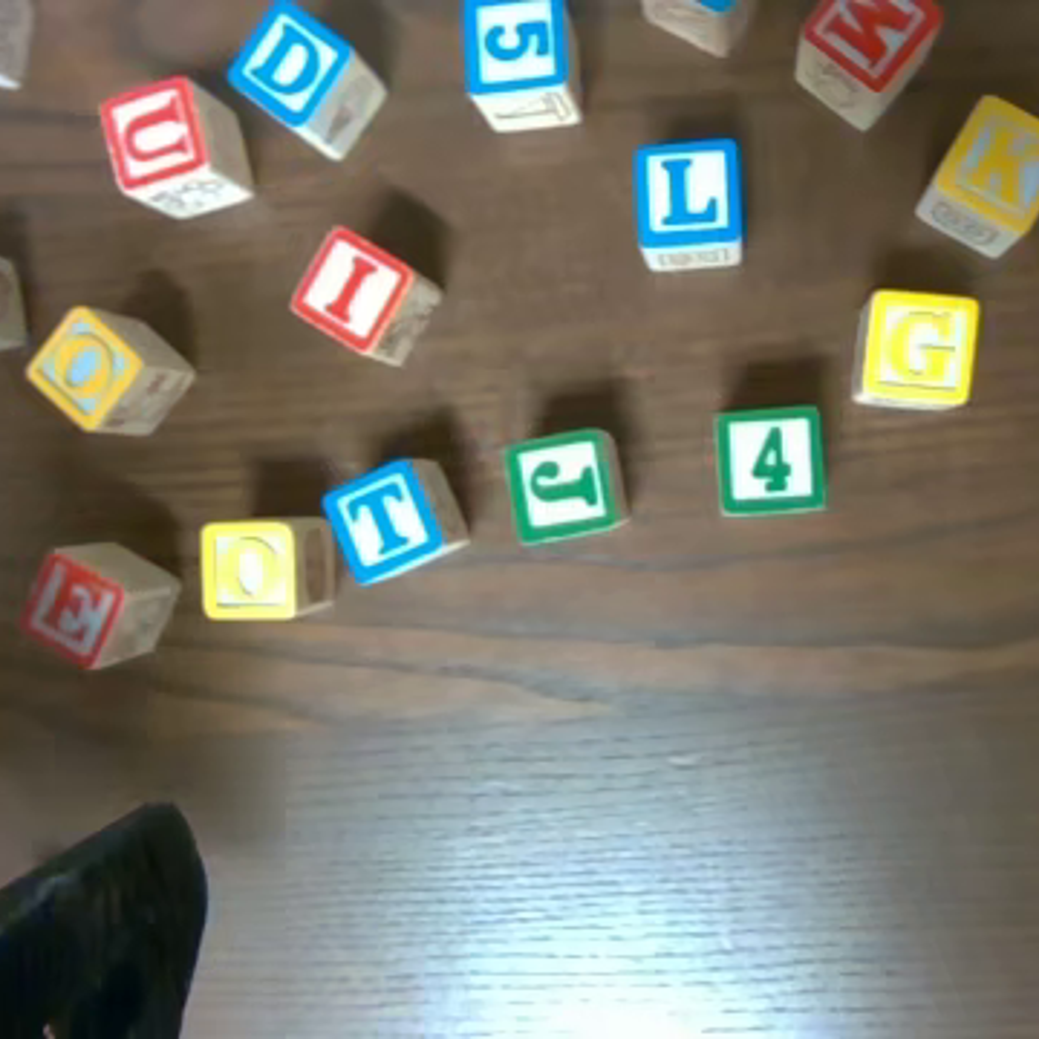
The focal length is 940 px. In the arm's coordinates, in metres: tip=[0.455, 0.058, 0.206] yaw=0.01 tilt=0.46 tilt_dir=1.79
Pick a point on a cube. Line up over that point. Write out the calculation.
Cube: pixel (171, 128)
Where the gripper would land: (714, 634)
Error right in the picture ≈ -0.166 m
Error up in the picture ≈ 0.156 m
Picture right, in the arm's axes = (cos(yaw), sin(yaw)) = (cos(0.01), sin(0.01)) = (1.000, 0.010)
Picture up, in the arm's axes = (-sin(yaw), cos(yaw)) = (-0.010, 1.000)
Move = error right × picture right + error up × picture up = -0.166 × (1.000, 0.010) + 0.156 × (-0.010, 1.000) = (-0.168, 0.154) m
New position = tip + move = (0.455, 0.058) + (-0.168, 0.154) = (0.287, 0.212) m
Length of the move = √((-0.168)² + 0.154²) = 0.228 m
Already lined up (within 0.02 m)? 0.228 ≥ 0.02, so no
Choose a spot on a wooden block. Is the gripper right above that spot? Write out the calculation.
Wooden block: pixel (114, 376)
Where the gripper would land: (714, 634)
Error right in the picture ≈ -0.186 m
Error up in the picture ≈ 0.080 m
Picture right, in the arm's axes = (cos(yaw), sin(yaw)) = (cos(0.01), sin(0.01)) = (1.000, 0.010)
Picture up, in the arm's axes = (-sin(yaw), cos(yaw)) = (-0.010, 1.000)
Move = error right × picture right + error up × picture up = -0.186 × (1.000, 0.010) + 0.080 × (-0.010, 1.000) = (-0.187, 0.078) m
New position = tip + move = (0.455, 0.058) + (-0.187, 0.078) = (0.268, 0.136) m
Length of the move = √((-0.187)² + 0.078²) = 0.203 m
Lined up (within 0.02 m)? 0.203 ≥ 0.02, so no
